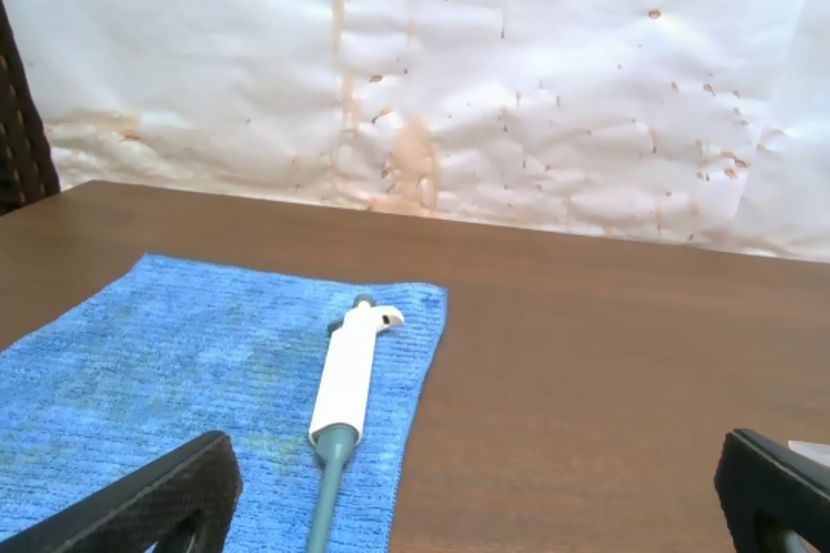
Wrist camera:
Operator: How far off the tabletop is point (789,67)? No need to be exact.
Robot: Its height is 21 cm.
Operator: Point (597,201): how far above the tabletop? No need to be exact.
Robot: Its height is 4 cm.
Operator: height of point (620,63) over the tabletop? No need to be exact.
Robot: Its height is 20 cm.
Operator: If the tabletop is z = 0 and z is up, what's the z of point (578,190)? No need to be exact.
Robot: Its height is 5 cm.
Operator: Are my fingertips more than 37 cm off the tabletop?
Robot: no
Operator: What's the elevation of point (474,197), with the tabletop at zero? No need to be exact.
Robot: Its height is 3 cm.
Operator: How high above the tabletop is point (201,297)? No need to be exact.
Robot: It's 0 cm up.
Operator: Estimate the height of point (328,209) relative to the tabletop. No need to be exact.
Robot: It's 0 cm up.
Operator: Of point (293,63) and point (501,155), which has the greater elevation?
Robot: Point (293,63) is higher.
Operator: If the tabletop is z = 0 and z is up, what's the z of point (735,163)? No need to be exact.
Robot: Its height is 11 cm.
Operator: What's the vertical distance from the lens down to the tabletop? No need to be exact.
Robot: It's 25 cm up.
